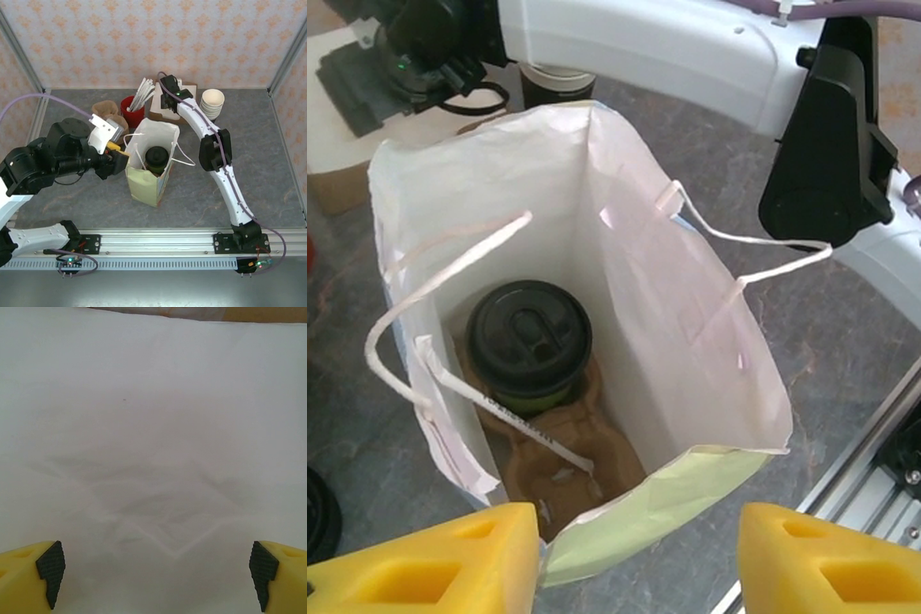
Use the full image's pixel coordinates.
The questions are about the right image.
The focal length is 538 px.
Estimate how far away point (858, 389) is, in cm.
54.5
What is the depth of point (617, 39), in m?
0.300
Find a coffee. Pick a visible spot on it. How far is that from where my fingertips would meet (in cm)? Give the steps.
Where the fingertips would meet: pixel (637, 527), depth ≈ 9.4 cm
Coffee: pixel (528, 341), depth ≈ 36.6 cm
Ahead = object depth − fingertip depth = 36.6 − 9.4 = 27.2 cm
Right of the fingertips ≈ -7.1 cm
Down from the fingertips ≈ -2.6 cm
Straight-line distance = √(ahead² + right² + down²) = √(27.2² + (-7.1)² + (-2.6)²) = 28.2 cm
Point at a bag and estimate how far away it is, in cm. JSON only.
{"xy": [671, 327], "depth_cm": 30.3}
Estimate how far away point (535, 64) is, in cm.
33.5
